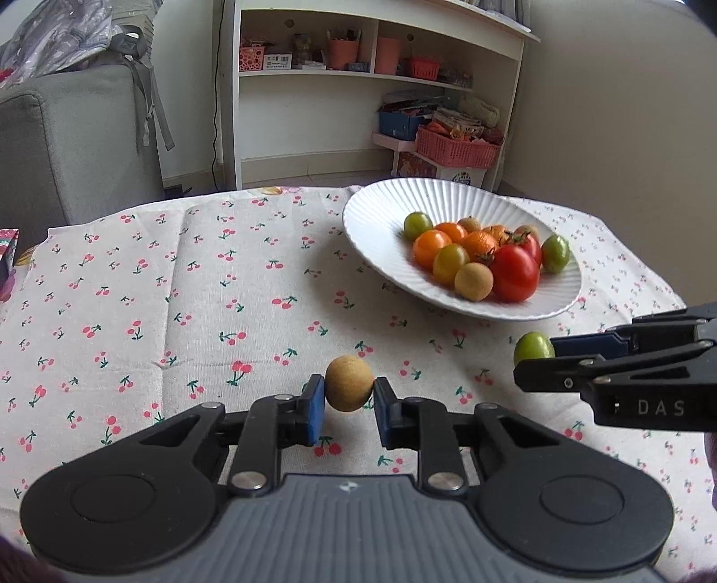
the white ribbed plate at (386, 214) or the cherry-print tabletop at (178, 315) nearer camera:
The cherry-print tabletop.
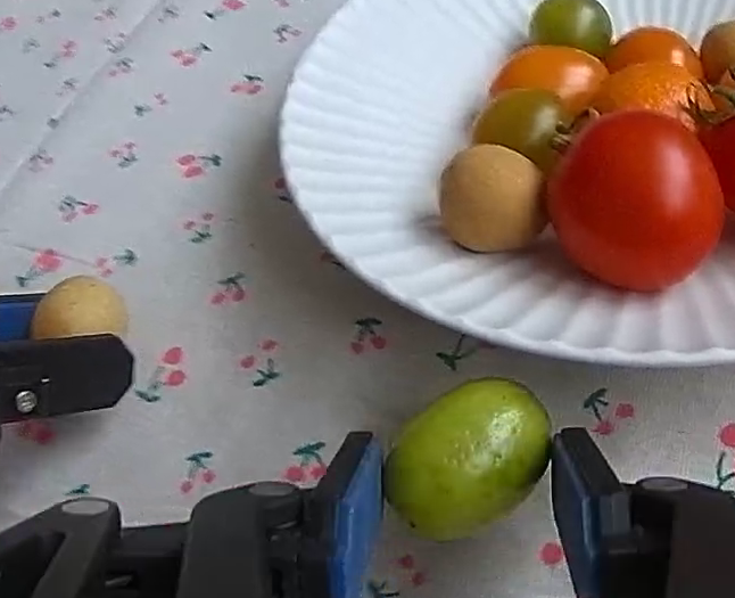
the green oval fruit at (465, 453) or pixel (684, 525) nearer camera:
Pixel (684, 525).
